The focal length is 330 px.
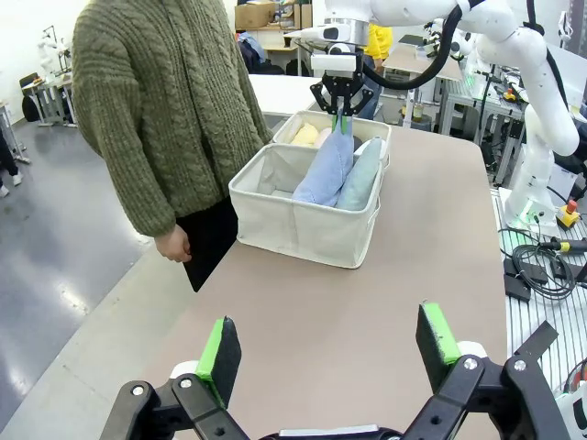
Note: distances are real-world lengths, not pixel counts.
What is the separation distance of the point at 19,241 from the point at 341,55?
2785 millimetres

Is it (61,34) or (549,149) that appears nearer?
(549,149)

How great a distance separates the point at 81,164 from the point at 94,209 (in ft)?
3.279

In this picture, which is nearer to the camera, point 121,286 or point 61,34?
point 121,286

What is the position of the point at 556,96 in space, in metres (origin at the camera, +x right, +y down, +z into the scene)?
(0.661, -0.318, 0.597)

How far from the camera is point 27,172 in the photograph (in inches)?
114.66

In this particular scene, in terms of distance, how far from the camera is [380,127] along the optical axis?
0.890 m

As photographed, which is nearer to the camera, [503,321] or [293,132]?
[503,321]

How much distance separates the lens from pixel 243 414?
0.440 m

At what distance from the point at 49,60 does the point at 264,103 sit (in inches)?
180.87

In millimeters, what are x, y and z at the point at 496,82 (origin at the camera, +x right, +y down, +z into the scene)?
(1835, -1262, 2394)

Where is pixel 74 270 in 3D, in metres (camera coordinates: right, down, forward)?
(-1.407, 0.304, 1.834)

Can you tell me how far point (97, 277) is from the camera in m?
1.795

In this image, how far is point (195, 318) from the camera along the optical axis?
0.574m

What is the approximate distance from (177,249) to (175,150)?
0.698ft

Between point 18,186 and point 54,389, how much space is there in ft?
8.493

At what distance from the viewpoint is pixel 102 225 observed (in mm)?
2176

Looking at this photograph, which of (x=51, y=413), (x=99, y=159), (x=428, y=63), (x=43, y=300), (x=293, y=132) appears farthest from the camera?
(x=99, y=159)

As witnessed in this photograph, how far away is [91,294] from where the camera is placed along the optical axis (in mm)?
1692

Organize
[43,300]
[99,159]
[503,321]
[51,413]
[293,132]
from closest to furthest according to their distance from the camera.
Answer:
[503,321], [293,132], [51,413], [43,300], [99,159]

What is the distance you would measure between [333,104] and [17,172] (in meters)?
3.828

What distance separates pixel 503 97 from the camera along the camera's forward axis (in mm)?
2090

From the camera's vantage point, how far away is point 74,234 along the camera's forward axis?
2105 mm
